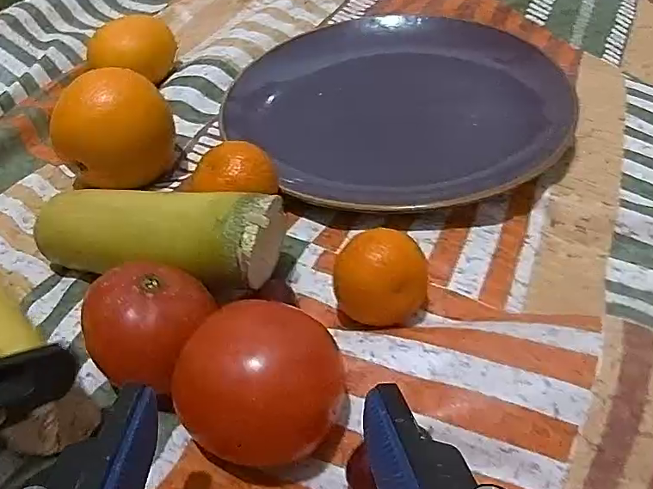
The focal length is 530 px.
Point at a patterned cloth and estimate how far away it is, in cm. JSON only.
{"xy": [642, 330], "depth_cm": 15.1}
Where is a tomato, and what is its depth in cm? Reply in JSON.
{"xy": [260, 373], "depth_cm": 13.6}
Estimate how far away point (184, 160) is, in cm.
28.1
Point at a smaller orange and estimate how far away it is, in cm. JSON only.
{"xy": [379, 268], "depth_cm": 17.4}
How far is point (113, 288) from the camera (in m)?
0.166
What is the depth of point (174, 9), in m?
0.406
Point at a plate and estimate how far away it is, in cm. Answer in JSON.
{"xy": [398, 113], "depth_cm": 26.8}
